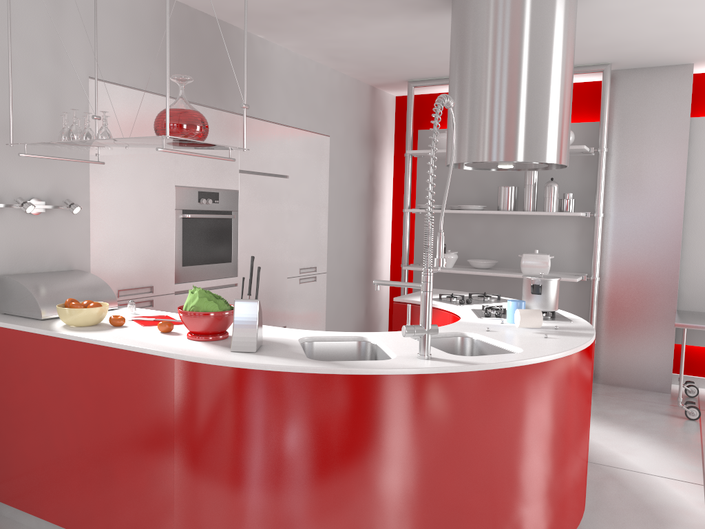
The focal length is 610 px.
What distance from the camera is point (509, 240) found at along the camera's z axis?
18.1ft

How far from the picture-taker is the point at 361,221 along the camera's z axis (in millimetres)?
5805

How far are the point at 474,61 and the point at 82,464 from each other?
99.8 inches

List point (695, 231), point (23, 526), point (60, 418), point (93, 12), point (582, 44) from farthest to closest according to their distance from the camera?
point (695, 231), point (582, 44), point (93, 12), point (23, 526), point (60, 418)

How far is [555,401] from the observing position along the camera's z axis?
7.45ft

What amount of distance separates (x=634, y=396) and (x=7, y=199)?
4.51 meters

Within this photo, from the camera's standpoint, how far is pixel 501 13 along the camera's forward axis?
296cm

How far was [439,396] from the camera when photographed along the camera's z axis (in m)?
2.00

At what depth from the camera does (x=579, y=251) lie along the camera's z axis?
5.25 m

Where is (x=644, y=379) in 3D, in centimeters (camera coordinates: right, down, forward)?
(239, 94, 500)

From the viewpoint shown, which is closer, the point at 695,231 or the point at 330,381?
the point at 330,381

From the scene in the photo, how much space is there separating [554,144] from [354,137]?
9.18 ft

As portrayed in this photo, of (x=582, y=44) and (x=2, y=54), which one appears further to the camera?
(x=582, y=44)

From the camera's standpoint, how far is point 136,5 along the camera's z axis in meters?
3.34

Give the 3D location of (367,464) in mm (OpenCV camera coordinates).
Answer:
(50, 649, 1982)

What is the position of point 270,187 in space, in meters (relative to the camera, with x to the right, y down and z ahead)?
(-0.61, -0.57, 4.51)

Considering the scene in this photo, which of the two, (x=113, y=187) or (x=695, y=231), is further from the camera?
(x=695, y=231)

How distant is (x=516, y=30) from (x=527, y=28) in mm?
56

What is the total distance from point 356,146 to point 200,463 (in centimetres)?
401

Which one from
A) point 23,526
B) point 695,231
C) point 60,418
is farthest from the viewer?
point 695,231

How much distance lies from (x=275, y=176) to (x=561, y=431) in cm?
295

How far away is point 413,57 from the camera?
4.75 meters

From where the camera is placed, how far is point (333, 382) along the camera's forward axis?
6.41 ft
